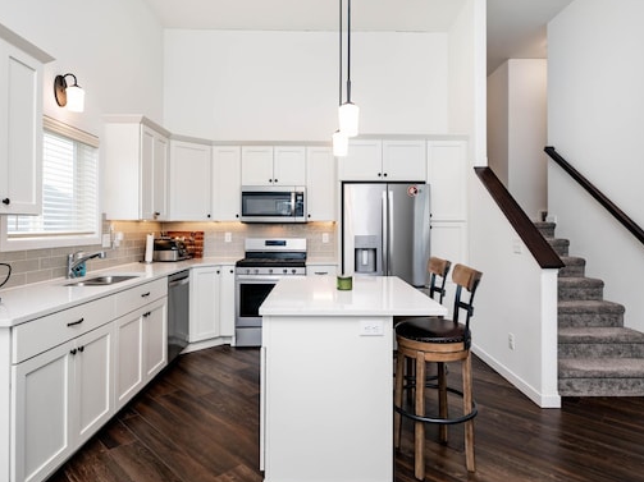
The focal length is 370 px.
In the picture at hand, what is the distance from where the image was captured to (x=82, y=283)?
2640 millimetres

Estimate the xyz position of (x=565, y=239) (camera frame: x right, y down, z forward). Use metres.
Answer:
(2.70, -0.02, 4.26)

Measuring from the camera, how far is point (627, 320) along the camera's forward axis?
3453 millimetres

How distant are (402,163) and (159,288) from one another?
2.84 m

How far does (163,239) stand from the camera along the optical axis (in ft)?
13.2

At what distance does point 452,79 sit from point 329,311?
3.99m

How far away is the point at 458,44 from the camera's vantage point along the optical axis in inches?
173

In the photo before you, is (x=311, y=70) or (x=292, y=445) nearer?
(x=292, y=445)

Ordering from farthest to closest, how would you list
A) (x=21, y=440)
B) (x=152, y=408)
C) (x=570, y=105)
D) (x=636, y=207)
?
(x=570, y=105)
(x=636, y=207)
(x=152, y=408)
(x=21, y=440)

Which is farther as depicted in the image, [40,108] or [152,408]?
[152,408]

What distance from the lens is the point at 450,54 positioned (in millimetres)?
4701

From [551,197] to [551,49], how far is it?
180cm

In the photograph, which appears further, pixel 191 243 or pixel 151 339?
pixel 191 243

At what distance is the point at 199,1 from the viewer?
3.99 m

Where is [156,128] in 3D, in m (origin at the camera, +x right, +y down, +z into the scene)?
(-1.67, -1.14, 3.63)

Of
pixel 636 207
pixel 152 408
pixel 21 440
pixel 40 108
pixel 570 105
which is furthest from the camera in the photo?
pixel 570 105

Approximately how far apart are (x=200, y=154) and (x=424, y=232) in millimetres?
2675

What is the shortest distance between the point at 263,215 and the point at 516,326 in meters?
2.75

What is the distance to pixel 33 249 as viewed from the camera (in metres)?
2.37

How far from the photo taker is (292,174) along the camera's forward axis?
14.3 ft

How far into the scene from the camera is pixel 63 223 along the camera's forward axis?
9.17 feet

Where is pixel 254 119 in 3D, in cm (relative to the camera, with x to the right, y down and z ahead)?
(-88, -156, 468)

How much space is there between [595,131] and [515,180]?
1.76m
